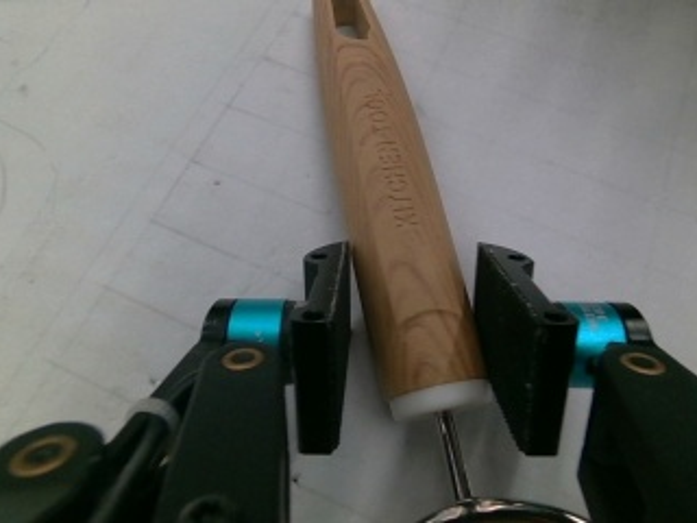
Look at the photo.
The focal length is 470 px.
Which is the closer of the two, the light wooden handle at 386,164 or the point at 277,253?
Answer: the light wooden handle at 386,164
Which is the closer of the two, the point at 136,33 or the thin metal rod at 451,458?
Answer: the thin metal rod at 451,458
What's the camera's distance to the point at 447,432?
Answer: 8.0 centimetres
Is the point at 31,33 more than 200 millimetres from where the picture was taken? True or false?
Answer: false
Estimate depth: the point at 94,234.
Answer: 11.9 centimetres
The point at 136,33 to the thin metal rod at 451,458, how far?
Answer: 14.5 centimetres
